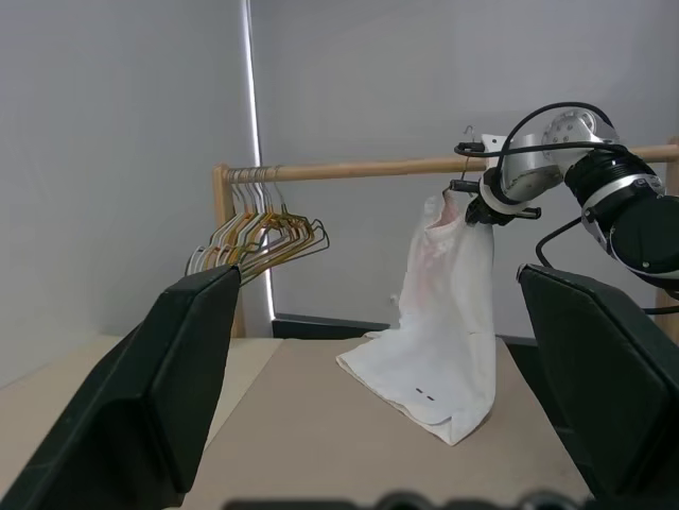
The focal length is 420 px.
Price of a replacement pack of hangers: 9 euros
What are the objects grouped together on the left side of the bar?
They are clothes hangers.

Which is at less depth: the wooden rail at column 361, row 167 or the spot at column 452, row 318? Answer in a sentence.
Comparing how far the wooden rail at column 361, row 167 and the spot at column 452, row 318 are from the camera, the nearer is the spot at column 452, row 318.

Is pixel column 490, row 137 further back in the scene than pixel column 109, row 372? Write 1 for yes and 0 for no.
1

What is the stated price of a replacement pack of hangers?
The stated price is 9 euros.

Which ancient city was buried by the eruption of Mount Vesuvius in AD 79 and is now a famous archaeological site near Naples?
The city was Pompeii.

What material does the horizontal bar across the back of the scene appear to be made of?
Wood

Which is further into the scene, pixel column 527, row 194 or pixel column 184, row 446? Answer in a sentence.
Seen from the camera, of pixel column 527, row 194 and pixel column 184, row 446 the further one is pixel column 527, row 194.

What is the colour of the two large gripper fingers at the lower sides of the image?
Black or very dark green

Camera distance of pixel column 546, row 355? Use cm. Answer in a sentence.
The range from the camera to pixel column 546, row 355 is 9.3 cm.

